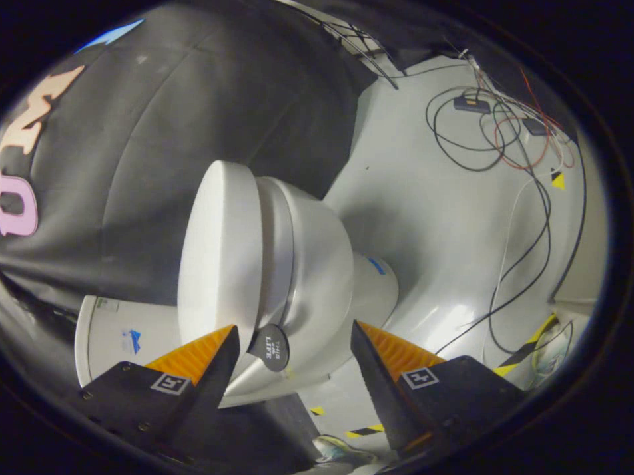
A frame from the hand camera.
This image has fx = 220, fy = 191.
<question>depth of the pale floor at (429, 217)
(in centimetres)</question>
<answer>45 centimetres</answer>
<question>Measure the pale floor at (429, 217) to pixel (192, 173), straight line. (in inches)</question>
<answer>25 inches</answer>
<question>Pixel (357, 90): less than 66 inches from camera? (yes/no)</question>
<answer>yes</answer>
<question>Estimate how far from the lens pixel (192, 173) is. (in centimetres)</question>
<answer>52 centimetres</answer>
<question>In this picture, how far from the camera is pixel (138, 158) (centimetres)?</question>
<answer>40 centimetres</answer>
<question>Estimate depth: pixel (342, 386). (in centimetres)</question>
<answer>42 centimetres</answer>
